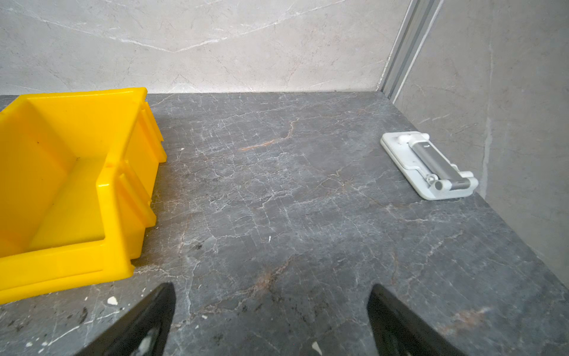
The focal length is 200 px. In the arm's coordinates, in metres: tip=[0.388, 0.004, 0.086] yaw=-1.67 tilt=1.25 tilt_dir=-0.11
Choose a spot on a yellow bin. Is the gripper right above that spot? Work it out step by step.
Yellow bin: at (81, 151)
Going straight down, the gripper lands at: (275, 329)
Error right in the image ~ -0.245 m
Error up in the image ~ 0.164 m
Image right, in the arm's axes = (cos(yaw), sin(yaw)) = (cos(-1.67), sin(-1.67)) = (-0.099, -0.995)
Image up, in the arm's axes = (-sin(yaw), cos(yaw)) = (0.995, -0.099)
Move = error right * image right + error up * image up = -0.245 * (-0.099, -0.995) + 0.164 * (0.995, -0.099) = (0.187, 0.228) m
Target = tip + move = (0.388, 0.004) + (0.187, 0.228) = (0.575, 0.232) m
Distance to move = sqrt(0.187**2 + 0.228**2) = 0.295 m
Lined up (within 0.02 m)? 0.295 >= 0.02, so no
